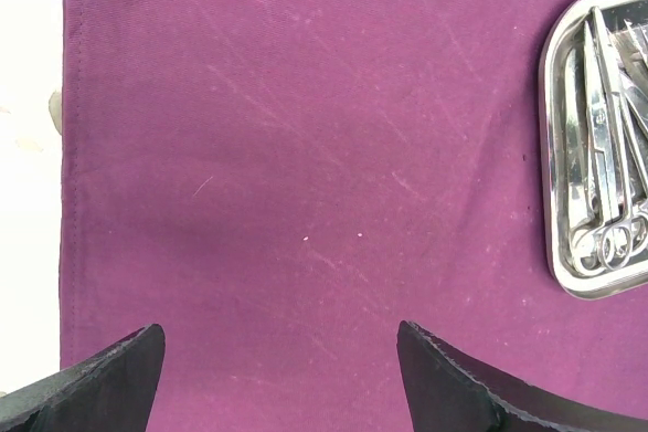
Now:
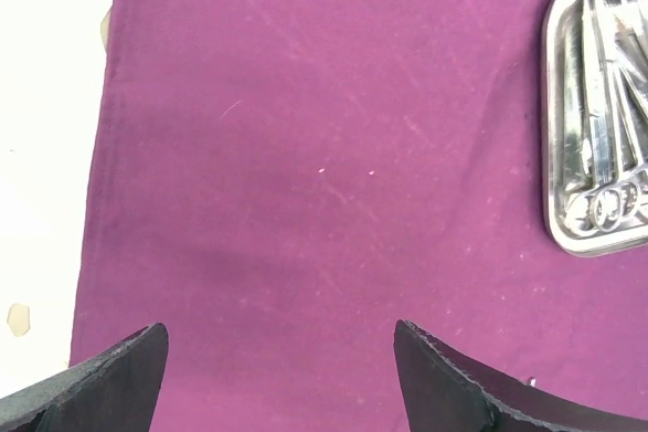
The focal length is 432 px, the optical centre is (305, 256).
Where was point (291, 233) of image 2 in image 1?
[279, 304]
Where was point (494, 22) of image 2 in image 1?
[485, 63]
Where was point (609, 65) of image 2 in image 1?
[615, 98]
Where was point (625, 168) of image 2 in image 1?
[634, 201]
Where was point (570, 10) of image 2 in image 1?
[569, 41]
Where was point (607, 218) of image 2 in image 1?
[616, 254]
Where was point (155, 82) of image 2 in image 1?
[118, 166]
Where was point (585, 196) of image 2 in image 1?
[592, 234]
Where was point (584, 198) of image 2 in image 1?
[591, 236]
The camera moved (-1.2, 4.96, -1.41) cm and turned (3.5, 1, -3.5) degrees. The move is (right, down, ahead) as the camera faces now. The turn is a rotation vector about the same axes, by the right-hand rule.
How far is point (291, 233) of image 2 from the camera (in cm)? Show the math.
In image 1: (279, 304)
Lens distortion: small
With the camera's turn undone = (279, 304) rotated by (-3.5, -1, 3.5) degrees = (267, 329)
Disparity in y = 329 - 233 = 96 px
Pixels from centre = 329 - 256 = 73 px
Depth = (focal length * move down - pixels from centre * move ahead) / disparity = (432 * 4.96 - 73 * (-1.41)) / 96 = (2142.72 - (-102.93)) / 96 = 2245.65 / 96 = 23.4 cm
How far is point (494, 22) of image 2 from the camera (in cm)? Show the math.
In image 1: (485, 63)
Lens distortion: small
With the camera's turn undone = (485, 63) rotated by (-3.5, -1, 3.5) degrees = (482, 106)
Disparity in y = 106 - 22 = 84 px
Pixels from centre = 106 - 256 = -150 px
Depth = (focal length * move down - pixels from centre * move ahead) / disparity = (432 * 4.96 - (-150) * (-1.41)) / 84 = (2142.72 - 211.5) / 84 = 1931.22 / 84 = 23.0 cm
